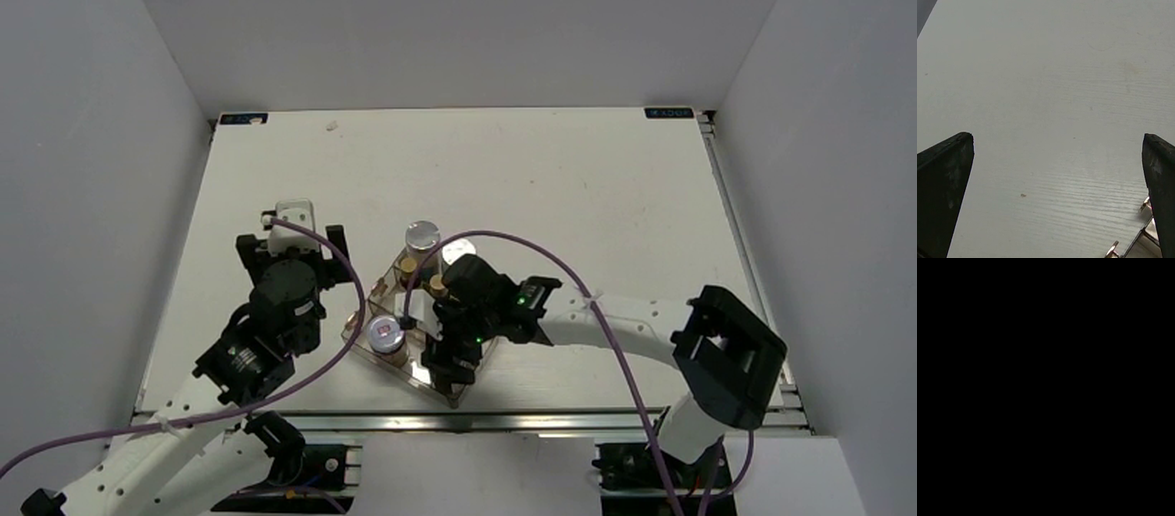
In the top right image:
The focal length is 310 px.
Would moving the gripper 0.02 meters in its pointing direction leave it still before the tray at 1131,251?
Nope

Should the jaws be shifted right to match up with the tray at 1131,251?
Yep

